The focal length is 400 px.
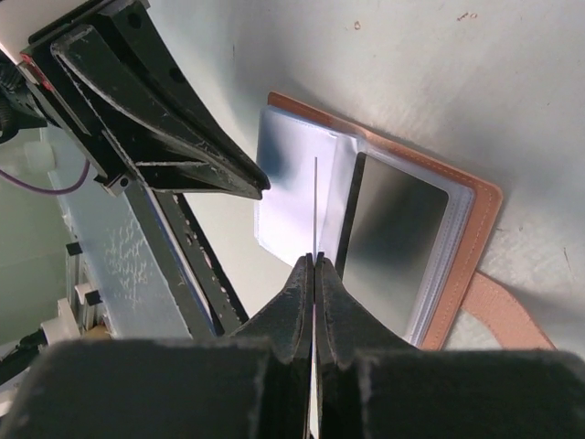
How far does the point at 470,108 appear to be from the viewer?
15.9 cm

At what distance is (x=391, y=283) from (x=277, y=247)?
96mm

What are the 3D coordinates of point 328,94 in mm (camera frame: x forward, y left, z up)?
(220, -21, 70)

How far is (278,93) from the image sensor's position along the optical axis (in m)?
0.250

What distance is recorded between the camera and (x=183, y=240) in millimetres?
425

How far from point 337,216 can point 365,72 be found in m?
0.077

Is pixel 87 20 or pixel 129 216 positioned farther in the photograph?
pixel 129 216

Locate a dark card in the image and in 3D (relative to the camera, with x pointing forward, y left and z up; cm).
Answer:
(389, 238), at (19.3, -4.8, -0.9)

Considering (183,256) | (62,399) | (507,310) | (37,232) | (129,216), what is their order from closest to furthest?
(62,399) → (507,310) → (183,256) → (129,216) → (37,232)

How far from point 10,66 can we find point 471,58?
26.2 centimetres

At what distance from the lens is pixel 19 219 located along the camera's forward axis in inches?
59.55

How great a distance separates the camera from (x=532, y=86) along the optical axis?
139 mm

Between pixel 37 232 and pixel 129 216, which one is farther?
pixel 37 232

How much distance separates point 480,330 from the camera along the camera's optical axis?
17.7 cm

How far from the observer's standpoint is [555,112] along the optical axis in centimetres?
13.5

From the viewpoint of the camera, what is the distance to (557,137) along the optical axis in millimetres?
137

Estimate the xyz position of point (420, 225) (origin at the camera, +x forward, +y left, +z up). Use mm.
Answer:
(177, -59, -3)

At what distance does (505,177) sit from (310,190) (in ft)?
0.361
